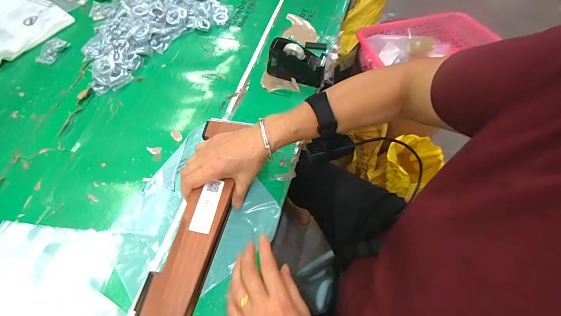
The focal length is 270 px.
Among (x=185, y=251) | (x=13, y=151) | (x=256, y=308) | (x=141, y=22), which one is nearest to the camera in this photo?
(x=256, y=308)

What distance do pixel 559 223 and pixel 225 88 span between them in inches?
20.18

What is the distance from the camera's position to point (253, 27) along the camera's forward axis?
2.044 ft

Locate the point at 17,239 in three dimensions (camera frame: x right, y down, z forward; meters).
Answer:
(-0.396, 0.122, 0.403)

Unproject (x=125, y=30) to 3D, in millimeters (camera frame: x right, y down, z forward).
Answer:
(-322, -262, 562)

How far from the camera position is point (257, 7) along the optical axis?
0.647 metres

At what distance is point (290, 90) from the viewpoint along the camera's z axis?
55.4 cm

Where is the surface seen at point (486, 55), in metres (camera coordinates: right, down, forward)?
(0.199, -0.100, 0.271)

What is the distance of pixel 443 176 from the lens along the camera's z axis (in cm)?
26.6

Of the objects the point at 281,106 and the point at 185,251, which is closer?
the point at 185,251

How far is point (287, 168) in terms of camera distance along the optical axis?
483 millimetres

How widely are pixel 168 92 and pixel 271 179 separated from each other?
278 millimetres

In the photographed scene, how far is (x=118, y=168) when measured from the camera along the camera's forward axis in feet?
1.557

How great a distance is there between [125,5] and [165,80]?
0.742ft

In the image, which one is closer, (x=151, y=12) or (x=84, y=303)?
(x=84, y=303)

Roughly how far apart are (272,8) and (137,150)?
444 millimetres

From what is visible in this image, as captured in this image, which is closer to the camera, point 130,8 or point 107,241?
point 107,241

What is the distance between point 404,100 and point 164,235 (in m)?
0.402

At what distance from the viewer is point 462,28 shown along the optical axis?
0.818m

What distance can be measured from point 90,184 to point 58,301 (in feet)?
0.579

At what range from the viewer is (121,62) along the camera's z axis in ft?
1.784

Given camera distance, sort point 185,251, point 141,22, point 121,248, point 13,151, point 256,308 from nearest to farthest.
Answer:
point 256,308
point 185,251
point 121,248
point 13,151
point 141,22

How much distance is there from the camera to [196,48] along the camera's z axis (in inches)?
23.41
